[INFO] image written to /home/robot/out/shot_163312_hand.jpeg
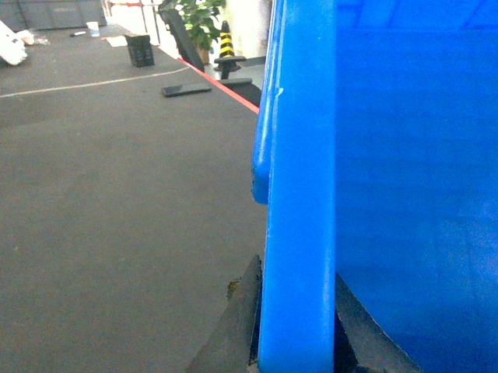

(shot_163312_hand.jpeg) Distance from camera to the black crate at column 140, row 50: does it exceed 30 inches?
Yes.

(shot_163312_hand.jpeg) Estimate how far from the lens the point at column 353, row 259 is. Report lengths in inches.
8.8 inches.

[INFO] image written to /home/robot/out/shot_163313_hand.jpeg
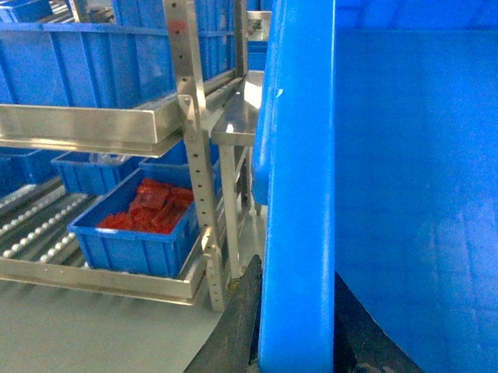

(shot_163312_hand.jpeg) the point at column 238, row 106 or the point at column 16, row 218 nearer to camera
The point at column 16, row 218.

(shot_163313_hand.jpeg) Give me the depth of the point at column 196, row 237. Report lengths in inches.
44.5 inches.

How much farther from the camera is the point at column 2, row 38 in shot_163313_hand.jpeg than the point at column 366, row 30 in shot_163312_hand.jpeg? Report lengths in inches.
14.4 inches.

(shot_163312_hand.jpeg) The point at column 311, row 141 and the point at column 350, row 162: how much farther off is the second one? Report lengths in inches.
6.6 inches.

